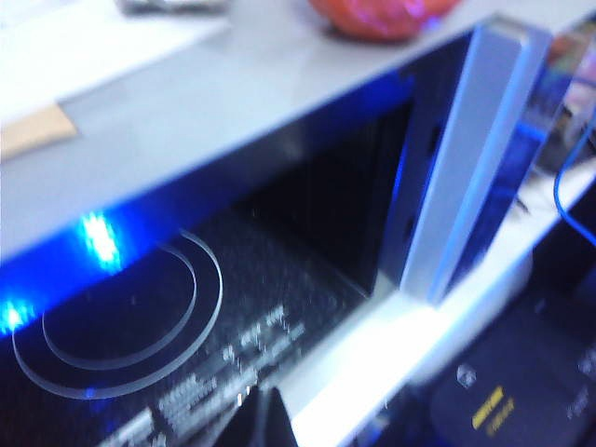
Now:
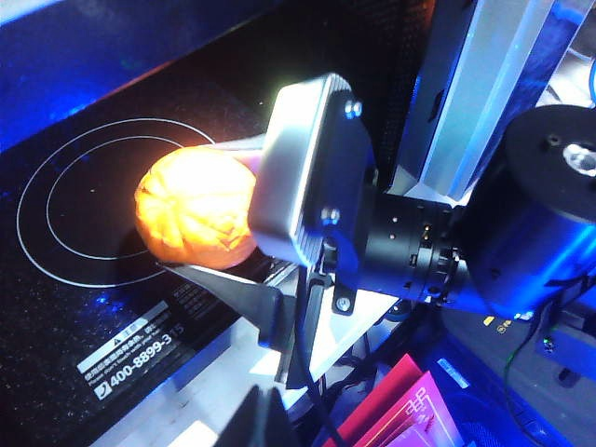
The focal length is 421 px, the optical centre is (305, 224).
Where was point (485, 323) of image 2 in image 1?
[474, 425]
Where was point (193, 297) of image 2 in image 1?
[177, 412]
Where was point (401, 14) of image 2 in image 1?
[374, 159]
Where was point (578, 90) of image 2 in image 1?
[546, 202]
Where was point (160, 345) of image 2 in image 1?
out of view
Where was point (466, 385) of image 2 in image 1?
out of view
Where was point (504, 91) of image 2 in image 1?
[468, 216]
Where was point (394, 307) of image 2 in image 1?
[382, 404]
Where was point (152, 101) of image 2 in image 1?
hidden
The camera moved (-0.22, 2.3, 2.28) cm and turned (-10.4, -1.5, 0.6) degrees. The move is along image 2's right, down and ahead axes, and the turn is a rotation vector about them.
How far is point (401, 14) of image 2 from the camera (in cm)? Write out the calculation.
Same point in image 1: (374, 159)
Lens distortion: small
With the camera's turn undone = (374, 159) rotated by (10.4, 1.5, -0.6) degrees = (388, 76)
Parallax in y = 76 - 14 = 62 px
Pixels from centre = 76 - 224 = -148 px
Depth = (focal length × move down - pixels from centre × move ahead) / parallax = (421 × 2.3 - (-148) × 2.28) / 62 = (968.3 - (-337.44)) / 62 = 1305.74 / 62 = 21.1 cm
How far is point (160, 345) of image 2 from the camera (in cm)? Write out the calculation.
Same point in image 1: out of view, so can't triangulate
Estimated depth ≈ 26.3 cm
